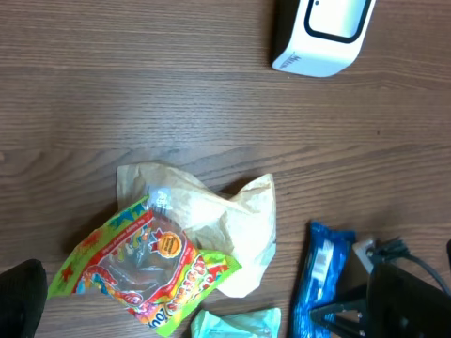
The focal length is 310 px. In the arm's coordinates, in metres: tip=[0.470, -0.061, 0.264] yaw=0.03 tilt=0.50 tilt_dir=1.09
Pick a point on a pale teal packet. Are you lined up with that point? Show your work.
Pale teal packet: at (256, 324)
Spot straight below the gripper: (145, 197)
Error right in the image ≈ 0.139 m
Error up in the image ≈ -0.165 m
Image right, in the arm's axes = (cos(yaw), sin(yaw)) = (cos(0.03), sin(0.03)) = (1.000, 0.030)
Image up, in the arm's axes = (-sin(yaw), cos(yaw)) = (-0.030, 1.000)
Move = error right × image right + error up × image up = 0.139 × (1.000, 0.030) + (-0.165) × (-0.030, 1.000) = (0.144, -0.161) m
New position = tip + move = (0.470, -0.061) + (0.144, -0.161) = (0.614, -0.222) m
Distance to move = √(0.144² + (-0.161)²) = 0.216 m
Lined up (within 0.02 m)? 0.216 ≥ 0.02, so no
